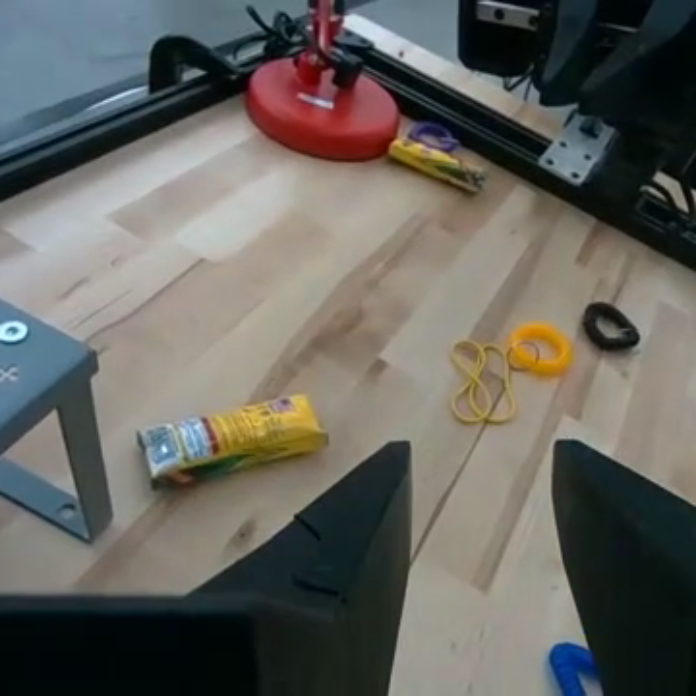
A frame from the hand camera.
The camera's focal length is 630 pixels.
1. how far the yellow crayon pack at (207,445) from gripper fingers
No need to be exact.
25 centimeters
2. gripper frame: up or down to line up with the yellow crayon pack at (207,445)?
down
